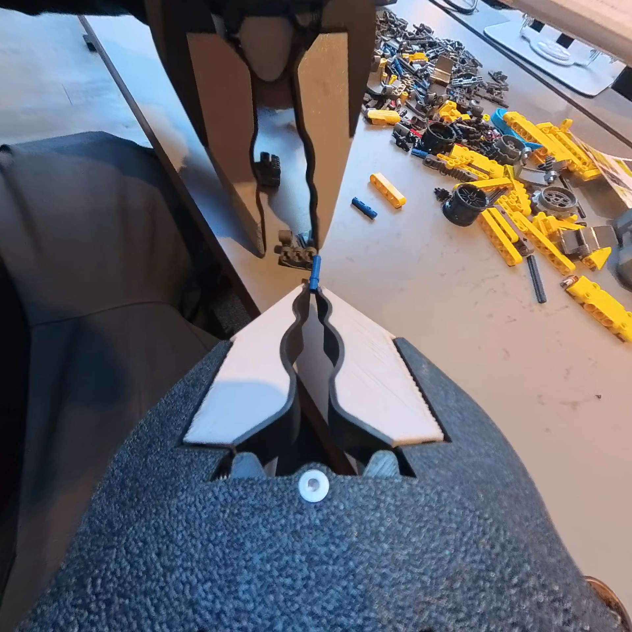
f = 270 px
The scene depth at the short yellow beam at [388, 190] is 8.9 inches.
The connector at [296, 253] is at a depth of 7.0 inches.
How much farther the beige table at [427, 342] is than the spot at [143, 487] from the camera: 4.8 inches.
The scene depth at the loose blue pin at [364, 207] is 8.5 inches.
Comparing the short blue pin at [314, 272] with the black wheel at [465, 201], the object at greater depth is the black wheel.
